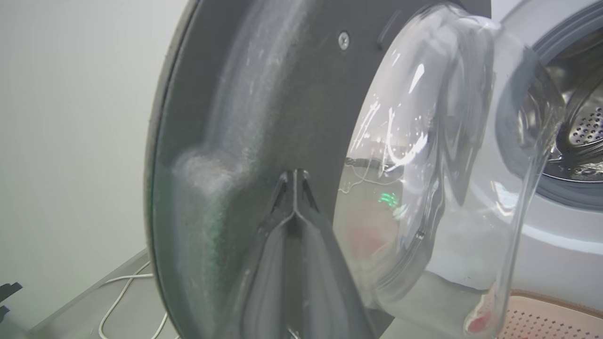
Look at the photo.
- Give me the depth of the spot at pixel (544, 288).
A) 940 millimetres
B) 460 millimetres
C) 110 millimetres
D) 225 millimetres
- B) 460 millimetres
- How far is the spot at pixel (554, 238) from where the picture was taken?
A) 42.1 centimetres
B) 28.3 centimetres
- A) 42.1 centimetres
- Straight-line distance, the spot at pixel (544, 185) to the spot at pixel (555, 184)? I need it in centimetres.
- 1.6 centimetres
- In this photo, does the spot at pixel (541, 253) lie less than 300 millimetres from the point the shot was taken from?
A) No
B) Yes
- A) No
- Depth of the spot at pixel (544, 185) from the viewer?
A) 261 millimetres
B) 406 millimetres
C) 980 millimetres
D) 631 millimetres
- B) 406 millimetres
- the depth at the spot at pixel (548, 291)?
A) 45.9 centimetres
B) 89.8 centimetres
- A) 45.9 centimetres
